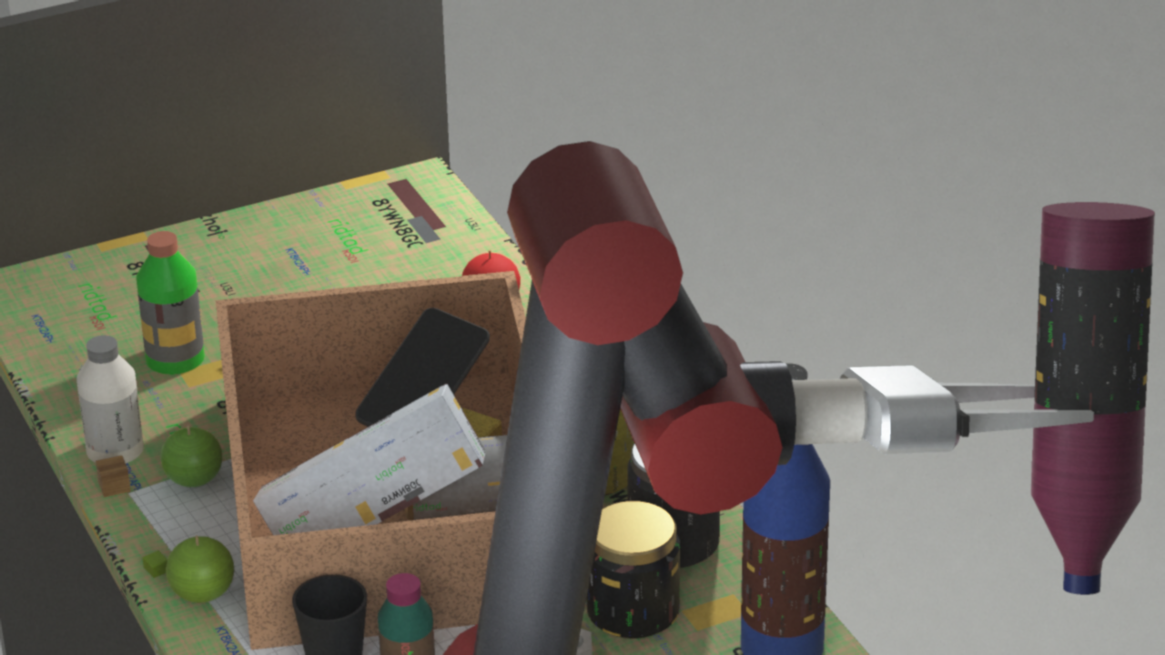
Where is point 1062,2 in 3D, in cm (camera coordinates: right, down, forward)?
(91.4, -61.9, 572.7)

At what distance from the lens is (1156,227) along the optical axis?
506.1cm

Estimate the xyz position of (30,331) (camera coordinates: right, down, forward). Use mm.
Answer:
(-582, 4, 3172)

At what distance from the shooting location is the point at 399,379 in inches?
114.31

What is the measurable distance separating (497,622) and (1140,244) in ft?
1.916

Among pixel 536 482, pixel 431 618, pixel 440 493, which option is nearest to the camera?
pixel 536 482

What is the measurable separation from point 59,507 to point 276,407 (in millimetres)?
536

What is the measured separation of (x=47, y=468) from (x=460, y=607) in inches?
33.82

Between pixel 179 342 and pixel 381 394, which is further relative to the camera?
pixel 179 342

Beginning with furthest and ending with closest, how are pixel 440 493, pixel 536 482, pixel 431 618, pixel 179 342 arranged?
pixel 179 342 > pixel 440 493 > pixel 431 618 > pixel 536 482

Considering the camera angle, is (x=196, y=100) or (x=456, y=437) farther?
(x=196, y=100)

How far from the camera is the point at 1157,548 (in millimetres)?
4348

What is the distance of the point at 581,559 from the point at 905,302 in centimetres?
261.4

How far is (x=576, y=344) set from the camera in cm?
221.5

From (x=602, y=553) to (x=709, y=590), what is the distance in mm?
148

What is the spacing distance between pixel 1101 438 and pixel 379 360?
921 millimetres

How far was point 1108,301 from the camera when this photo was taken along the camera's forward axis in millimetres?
2348

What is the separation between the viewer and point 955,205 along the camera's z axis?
513.0cm

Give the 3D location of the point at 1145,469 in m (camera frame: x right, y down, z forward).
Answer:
(0.842, 0.213, 4.504)

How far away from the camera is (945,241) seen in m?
5.036

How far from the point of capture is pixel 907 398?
2318 mm

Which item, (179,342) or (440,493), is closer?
(440,493)

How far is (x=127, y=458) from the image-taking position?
117.13 inches
